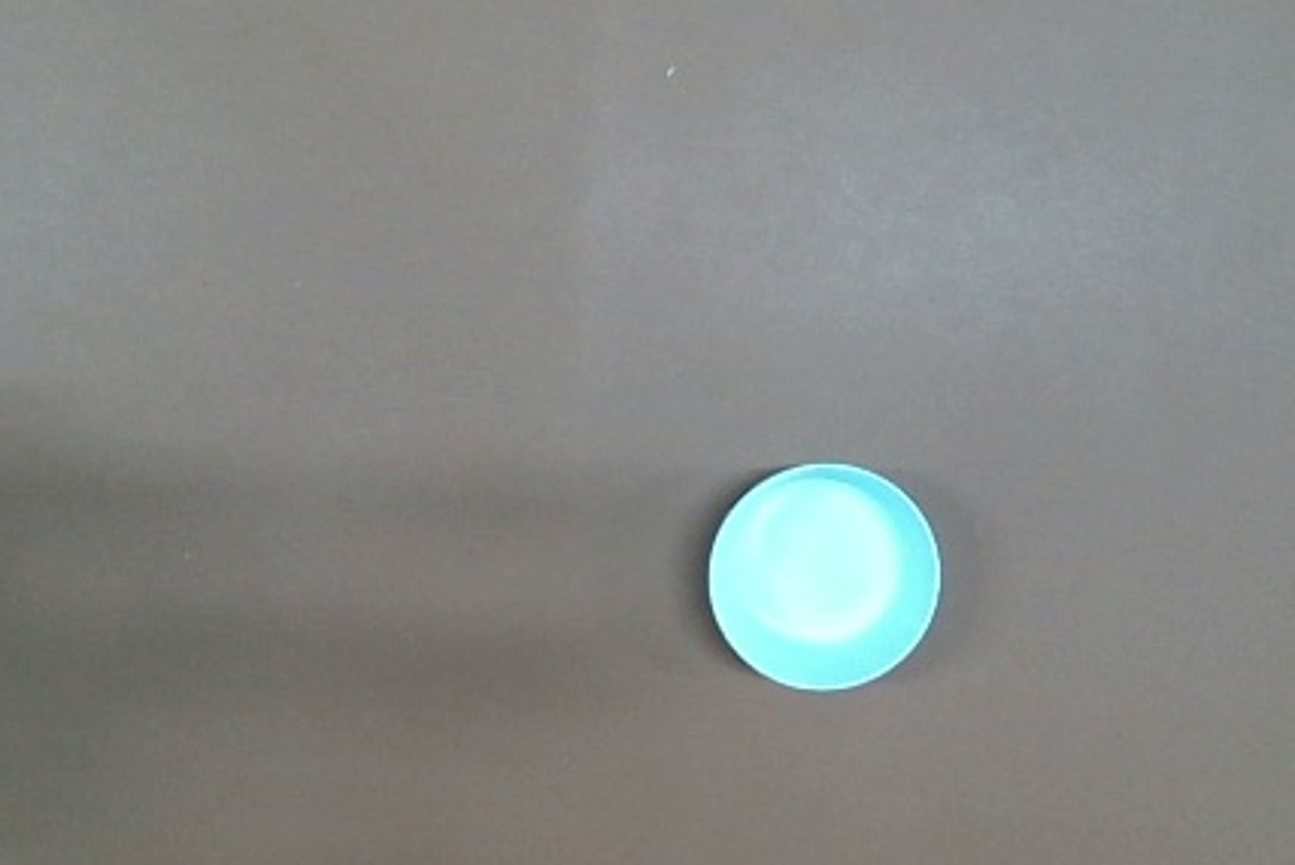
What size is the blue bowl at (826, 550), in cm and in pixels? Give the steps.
Actual size ≈ 12.1 cm
Opposite edges: (711, 578), (938, 578)
Size in pixels = 938 - 711 = 227 px
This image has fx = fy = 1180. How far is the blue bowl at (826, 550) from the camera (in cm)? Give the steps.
Distance = focal length · actual size / size in pixels = 1180 · 12.1 / 227 = 62.9 cm
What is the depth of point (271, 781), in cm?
67.1
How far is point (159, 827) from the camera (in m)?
0.675
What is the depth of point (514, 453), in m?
0.647
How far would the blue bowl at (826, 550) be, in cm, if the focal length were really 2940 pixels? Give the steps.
Distance = focal length · actual size / size in pixels = 2940 · 12.1 / 227 = 156.7 cm
